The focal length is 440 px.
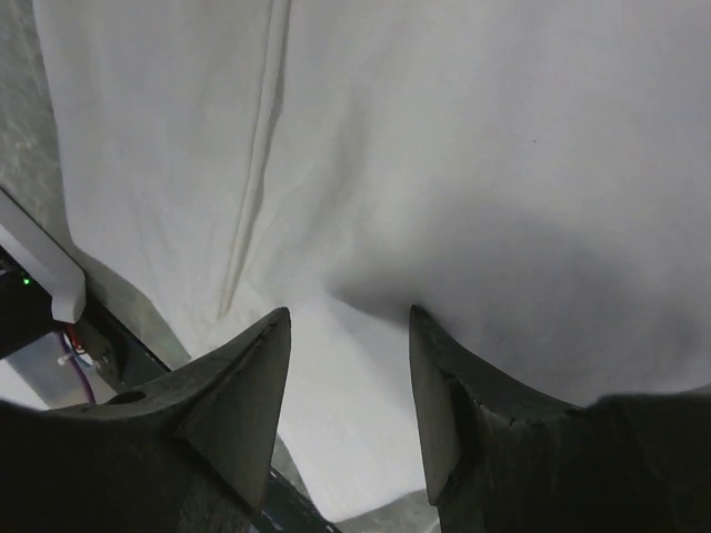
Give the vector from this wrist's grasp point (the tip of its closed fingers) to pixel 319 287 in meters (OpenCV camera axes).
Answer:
(-0.012, -0.010, 0.022)

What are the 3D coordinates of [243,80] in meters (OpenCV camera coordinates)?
(-0.039, -0.060, 0.142)

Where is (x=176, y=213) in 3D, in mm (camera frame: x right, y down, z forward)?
(-90, -24, 207)

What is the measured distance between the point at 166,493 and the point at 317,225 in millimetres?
104

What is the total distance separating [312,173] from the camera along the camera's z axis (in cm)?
14.4

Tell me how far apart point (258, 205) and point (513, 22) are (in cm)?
11.0

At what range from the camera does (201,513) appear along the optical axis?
7.5cm

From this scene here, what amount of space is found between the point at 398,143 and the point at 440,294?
0.158 feet

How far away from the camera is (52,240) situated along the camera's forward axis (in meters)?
0.334

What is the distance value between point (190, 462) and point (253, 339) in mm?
46

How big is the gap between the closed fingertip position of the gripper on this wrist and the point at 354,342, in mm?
31

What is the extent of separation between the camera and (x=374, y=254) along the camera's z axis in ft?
0.474

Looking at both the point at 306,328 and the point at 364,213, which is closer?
the point at 364,213

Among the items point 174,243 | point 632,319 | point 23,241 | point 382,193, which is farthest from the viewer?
point 23,241

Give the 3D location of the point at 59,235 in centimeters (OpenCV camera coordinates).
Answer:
(-22.7, -2.1, 32.1)

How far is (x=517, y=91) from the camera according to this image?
9.7cm

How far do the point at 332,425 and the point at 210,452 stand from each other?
0.156 metres

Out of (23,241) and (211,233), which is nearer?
(211,233)

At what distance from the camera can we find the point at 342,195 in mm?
141

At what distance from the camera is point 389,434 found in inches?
7.70

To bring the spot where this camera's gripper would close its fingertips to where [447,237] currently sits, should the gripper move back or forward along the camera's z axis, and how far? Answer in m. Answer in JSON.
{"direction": "back", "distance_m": 0.024}

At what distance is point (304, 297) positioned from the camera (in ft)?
0.592

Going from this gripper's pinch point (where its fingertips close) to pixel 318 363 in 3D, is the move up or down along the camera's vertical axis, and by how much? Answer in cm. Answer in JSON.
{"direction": "down", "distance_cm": 2.7}

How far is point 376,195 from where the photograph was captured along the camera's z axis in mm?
133

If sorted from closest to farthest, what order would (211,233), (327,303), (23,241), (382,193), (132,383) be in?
(382,193) < (327,303) < (211,233) < (23,241) < (132,383)

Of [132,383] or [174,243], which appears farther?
[132,383]

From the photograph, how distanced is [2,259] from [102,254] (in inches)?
6.35
